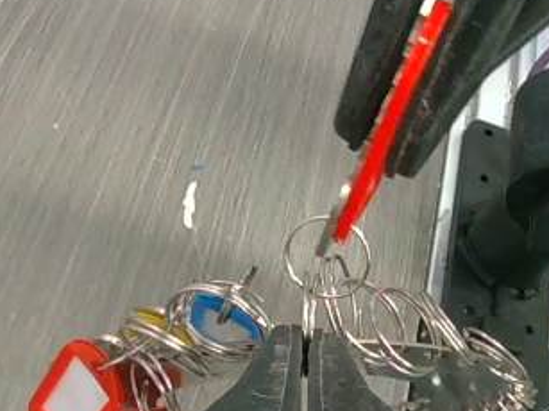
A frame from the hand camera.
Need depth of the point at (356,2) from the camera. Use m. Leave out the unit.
0.537
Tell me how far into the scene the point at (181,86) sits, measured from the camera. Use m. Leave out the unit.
0.461
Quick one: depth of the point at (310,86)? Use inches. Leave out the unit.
19.1
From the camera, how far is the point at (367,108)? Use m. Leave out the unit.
0.118
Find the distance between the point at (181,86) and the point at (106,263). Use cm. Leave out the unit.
13.4
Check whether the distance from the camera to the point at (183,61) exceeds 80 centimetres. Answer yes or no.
no
